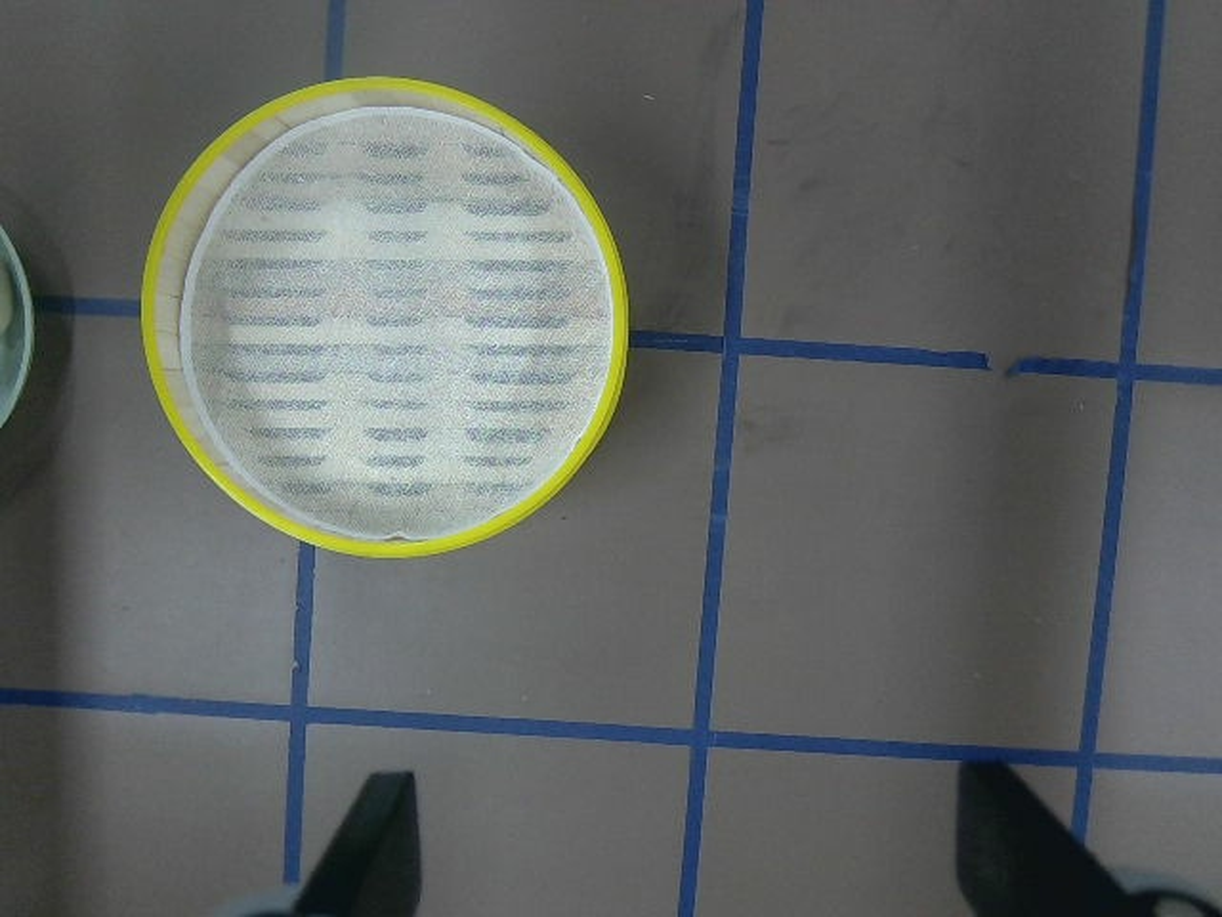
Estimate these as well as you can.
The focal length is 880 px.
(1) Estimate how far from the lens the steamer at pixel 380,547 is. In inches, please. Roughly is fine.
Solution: Its depth is about 17 inches.
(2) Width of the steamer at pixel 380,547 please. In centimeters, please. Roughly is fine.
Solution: roughly 23 centimeters
